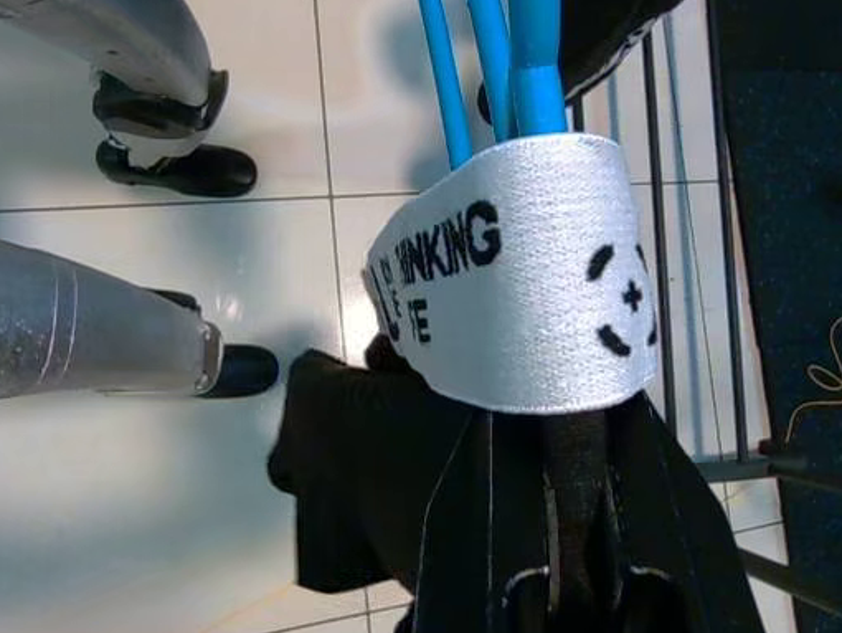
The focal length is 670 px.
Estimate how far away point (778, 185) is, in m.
1.054
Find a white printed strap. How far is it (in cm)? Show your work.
Pixel: (507, 281)
Edges: (484, 152), (531, 412)
Size in pixels = √((531 − 484)² + (412 − 152)²) = 264 px
Physical size ≈ 2.9 cm
Depth = focal length × physical size ÷ size in pixels = 670 × 2.9 ÷ 264 = 7.4 cm
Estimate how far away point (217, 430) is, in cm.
69.2
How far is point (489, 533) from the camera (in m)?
0.066
